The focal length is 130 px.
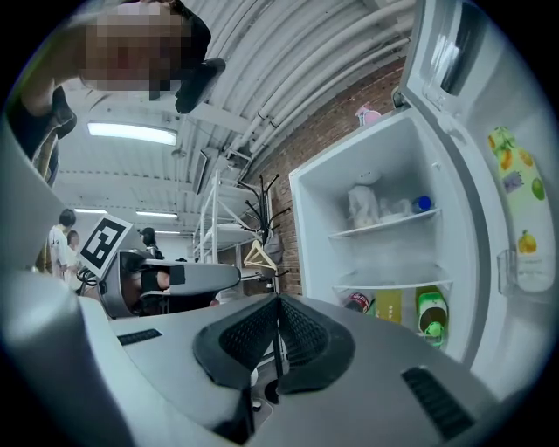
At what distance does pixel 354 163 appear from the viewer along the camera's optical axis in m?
0.410

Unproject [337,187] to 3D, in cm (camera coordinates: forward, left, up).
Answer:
(55.8, -26.6, 17.0)

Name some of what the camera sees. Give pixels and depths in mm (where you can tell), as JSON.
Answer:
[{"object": "open fridge", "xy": [384, 175], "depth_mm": 444}, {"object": "green bottle", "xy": [430, 314]}, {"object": "red can", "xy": [357, 302], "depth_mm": 453}, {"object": "fridge door", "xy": [485, 114]}, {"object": "fruit-print carton", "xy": [515, 187]}, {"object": "white bag", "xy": [362, 205], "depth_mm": 549}]

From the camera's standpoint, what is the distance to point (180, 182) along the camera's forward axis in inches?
105.71

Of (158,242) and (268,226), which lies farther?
(158,242)

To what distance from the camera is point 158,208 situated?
325.7cm

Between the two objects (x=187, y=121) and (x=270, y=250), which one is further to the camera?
(x=187, y=121)

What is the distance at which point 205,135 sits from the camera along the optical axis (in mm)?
1729

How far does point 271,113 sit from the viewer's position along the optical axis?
131.1 cm

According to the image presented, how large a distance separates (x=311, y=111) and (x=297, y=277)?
185.1cm

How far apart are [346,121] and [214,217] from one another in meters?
1.485

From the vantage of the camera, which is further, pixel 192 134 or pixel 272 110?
pixel 192 134

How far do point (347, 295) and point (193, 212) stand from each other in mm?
4564

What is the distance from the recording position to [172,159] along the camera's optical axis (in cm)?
198.0

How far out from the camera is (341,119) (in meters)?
0.969

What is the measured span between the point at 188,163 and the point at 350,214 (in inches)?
116.60

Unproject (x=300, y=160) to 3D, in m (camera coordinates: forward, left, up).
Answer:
(1.356, -0.230, 0.711)

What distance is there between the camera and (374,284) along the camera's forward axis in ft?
2.023
